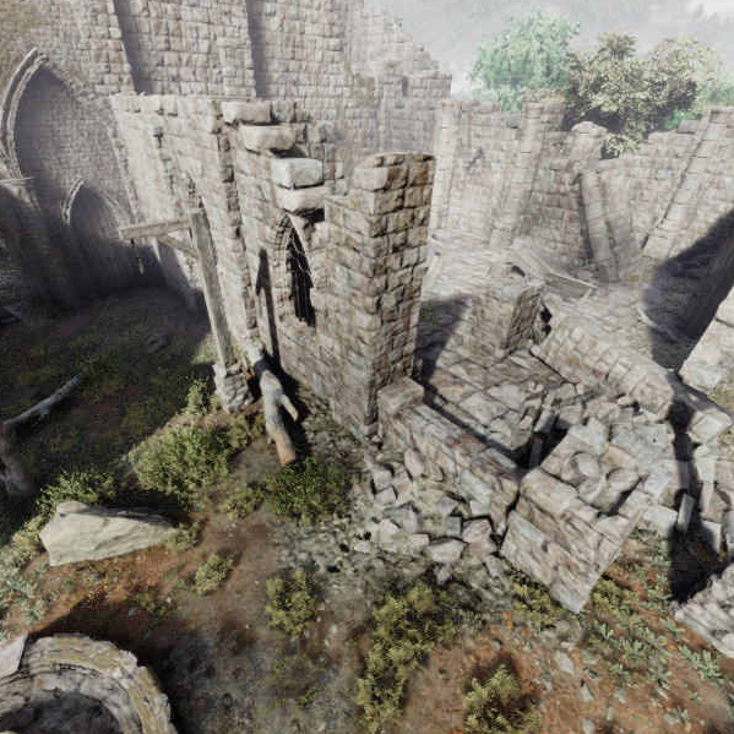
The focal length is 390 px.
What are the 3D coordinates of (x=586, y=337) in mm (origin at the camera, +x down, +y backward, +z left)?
(-732, -10012, -5554)

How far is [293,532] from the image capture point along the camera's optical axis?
6969 mm

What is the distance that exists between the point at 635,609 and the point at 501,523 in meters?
2.12

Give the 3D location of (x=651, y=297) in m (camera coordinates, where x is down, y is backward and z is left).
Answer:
(-2.67, -15.27, -10.95)

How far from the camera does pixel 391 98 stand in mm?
22755

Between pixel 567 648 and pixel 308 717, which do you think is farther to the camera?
pixel 567 648

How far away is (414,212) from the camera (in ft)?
21.5

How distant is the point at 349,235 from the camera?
662cm

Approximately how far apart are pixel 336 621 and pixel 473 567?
234 centimetres

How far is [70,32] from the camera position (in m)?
13.5

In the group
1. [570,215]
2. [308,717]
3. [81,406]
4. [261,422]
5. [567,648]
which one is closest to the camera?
[308,717]

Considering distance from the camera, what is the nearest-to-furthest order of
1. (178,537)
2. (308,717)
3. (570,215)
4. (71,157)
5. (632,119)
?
1. (308,717)
2. (178,537)
3. (71,157)
4. (570,215)
5. (632,119)

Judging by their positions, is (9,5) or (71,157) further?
(71,157)

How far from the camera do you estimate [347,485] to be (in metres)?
7.83

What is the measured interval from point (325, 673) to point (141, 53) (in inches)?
810

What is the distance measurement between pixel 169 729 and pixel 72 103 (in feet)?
62.4

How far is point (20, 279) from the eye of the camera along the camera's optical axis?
64.1 ft

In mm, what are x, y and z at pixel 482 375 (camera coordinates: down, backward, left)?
(248, -10736, -3137)

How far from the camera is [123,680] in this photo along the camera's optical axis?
15.6 ft

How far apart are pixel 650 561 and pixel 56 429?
1295cm

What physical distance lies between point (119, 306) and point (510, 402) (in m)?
14.8

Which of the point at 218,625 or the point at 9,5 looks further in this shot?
the point at 9,5

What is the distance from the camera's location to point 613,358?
31.2 feet
